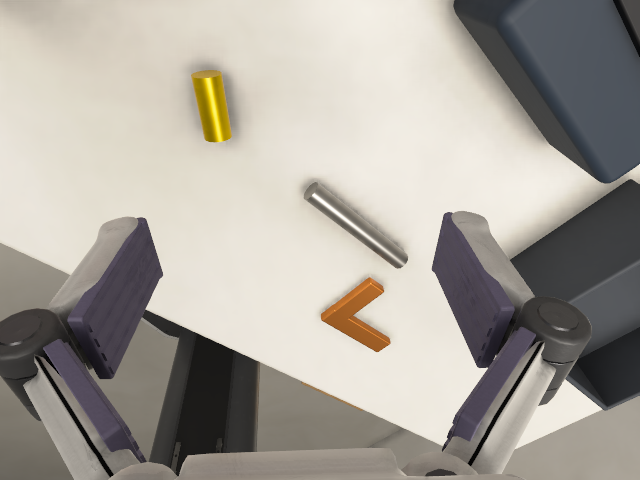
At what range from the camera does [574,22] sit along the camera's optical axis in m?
0.161

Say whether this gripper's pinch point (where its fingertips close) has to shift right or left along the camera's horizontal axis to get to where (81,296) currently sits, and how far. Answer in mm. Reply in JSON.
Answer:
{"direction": "left", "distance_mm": 52}

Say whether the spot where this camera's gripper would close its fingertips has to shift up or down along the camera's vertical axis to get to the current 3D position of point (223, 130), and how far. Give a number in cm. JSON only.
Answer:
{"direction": "up", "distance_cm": 6.3}

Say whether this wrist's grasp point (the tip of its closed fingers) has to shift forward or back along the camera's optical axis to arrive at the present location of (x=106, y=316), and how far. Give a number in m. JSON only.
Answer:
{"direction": "back", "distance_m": 0.034}

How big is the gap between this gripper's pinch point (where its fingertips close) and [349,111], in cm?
13.0

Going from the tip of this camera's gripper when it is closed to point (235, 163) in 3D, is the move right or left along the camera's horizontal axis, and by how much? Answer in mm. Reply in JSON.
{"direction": "left", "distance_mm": 46}

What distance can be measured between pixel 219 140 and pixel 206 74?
0.035 m

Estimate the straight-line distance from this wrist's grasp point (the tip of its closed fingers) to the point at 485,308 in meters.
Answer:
0.063

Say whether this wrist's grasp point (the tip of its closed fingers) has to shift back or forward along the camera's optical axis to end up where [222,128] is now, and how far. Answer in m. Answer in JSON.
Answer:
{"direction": "forward", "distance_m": 0.085}

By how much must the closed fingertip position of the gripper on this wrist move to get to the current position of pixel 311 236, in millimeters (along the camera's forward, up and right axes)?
(155, 3, 1)

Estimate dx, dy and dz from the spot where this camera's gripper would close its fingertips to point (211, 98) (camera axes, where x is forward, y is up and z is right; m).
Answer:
(0.074, 0.076, -0.050)

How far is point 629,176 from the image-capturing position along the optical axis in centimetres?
28.3

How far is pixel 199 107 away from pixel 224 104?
13mm

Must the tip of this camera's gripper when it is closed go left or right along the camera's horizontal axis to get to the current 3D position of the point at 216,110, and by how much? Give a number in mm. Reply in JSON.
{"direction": "left", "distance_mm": 49}

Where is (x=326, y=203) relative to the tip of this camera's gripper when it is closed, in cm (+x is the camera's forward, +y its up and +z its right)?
(12.3, 2.5, 1.2)

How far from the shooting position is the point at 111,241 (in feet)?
0.377

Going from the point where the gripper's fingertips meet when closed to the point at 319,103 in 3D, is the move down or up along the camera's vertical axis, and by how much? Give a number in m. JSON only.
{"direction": "up", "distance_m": 0.081}

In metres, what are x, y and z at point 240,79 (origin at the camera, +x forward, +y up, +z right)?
(0.220, 0.090, -0.044)

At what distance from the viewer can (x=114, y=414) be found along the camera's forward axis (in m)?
0.074

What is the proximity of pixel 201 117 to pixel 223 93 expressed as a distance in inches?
0.71
